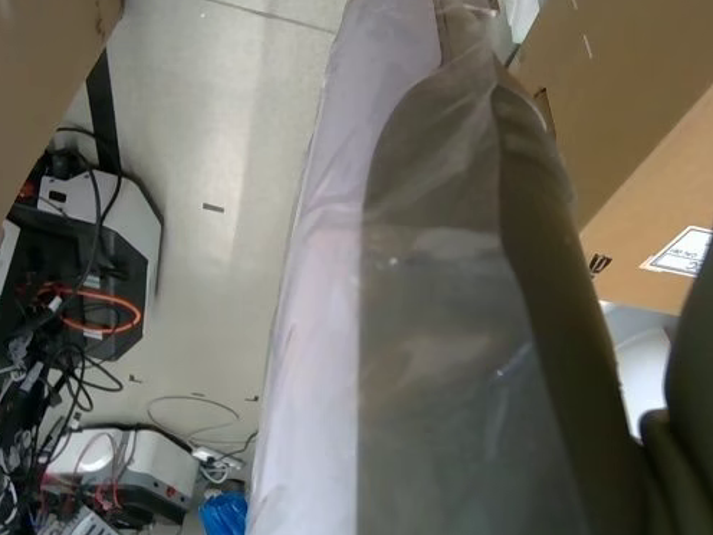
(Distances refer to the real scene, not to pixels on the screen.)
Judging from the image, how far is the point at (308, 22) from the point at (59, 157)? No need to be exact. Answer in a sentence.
The vector from the point at (308, 22) to the point at (59, 157) has a length of 55 centimeters.
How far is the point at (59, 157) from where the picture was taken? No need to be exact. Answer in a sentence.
From the lens, the point at (59, 157) is about 104 centimeters away.
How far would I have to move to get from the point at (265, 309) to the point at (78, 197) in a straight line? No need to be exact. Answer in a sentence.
The real-world distance between the point at (265, 309) and the point at (78, 197) is approximately 62 centimeters.
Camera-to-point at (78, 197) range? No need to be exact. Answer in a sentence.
In this image, the depth of the point at (78, 197) is roughly 103 centimeters.
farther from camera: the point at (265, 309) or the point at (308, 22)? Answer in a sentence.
In this photo, of the point at (265, 309) and the point at (308, 22), the more distant one is the point at (265, 309).
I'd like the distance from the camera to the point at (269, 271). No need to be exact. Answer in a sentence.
Along the camera's viewing axis, the point at (269, 271) is 140 centimeters out.
